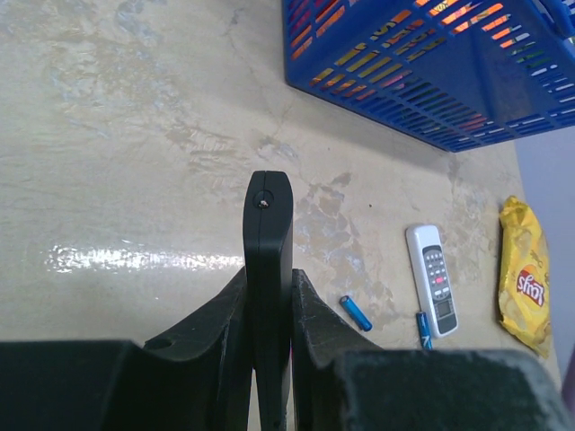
1. How long is the remote in reality?
[a] 27.7 cm [b] 13.1 cm
b
2. Find the distance between the blue battery seen at [346, 301] and the camera.
[a] 33.2 cm [b] 69.4 cm
a
3. how far away is the remote from the camera in this shot
[a] 77.7 cm [b] 22.5 cm [c] 41.9 cm
c
